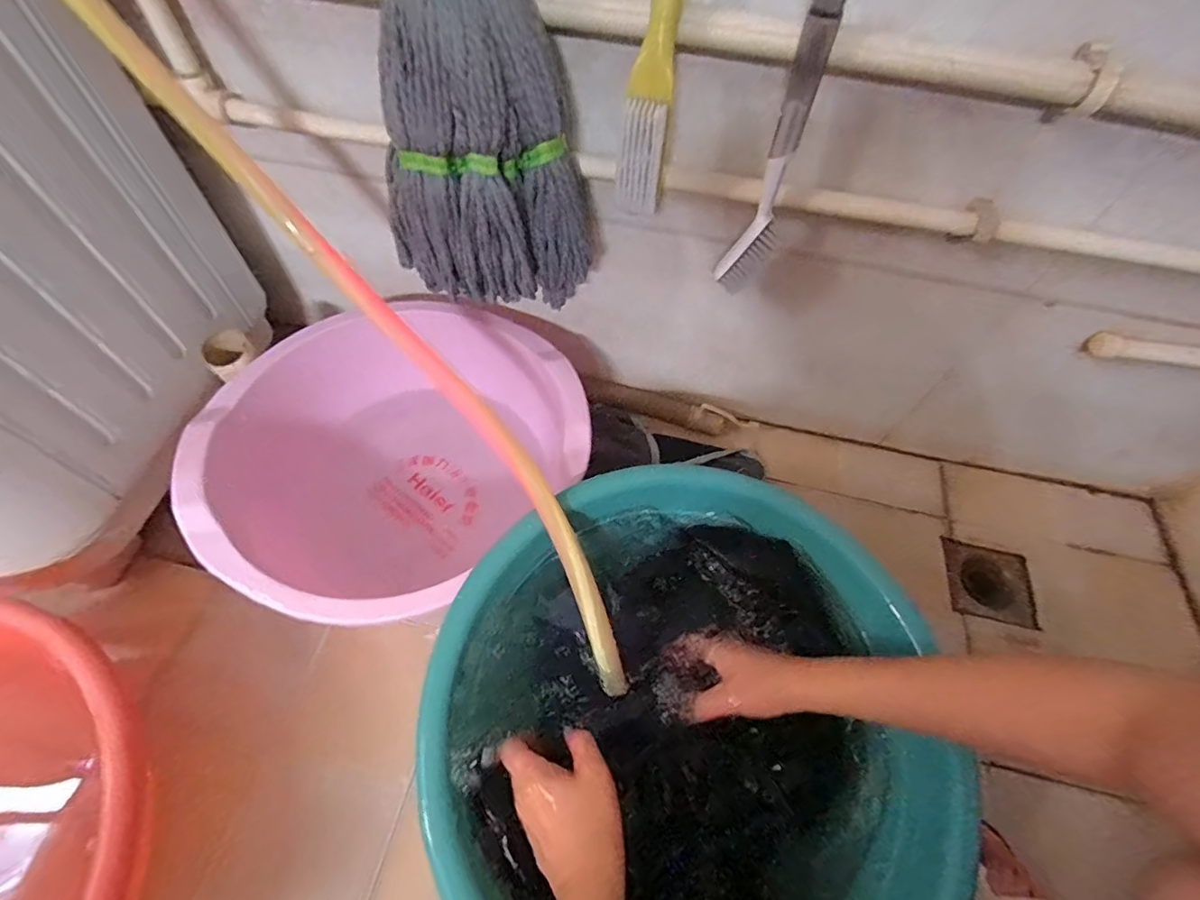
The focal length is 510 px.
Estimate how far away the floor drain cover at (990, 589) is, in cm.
67.6
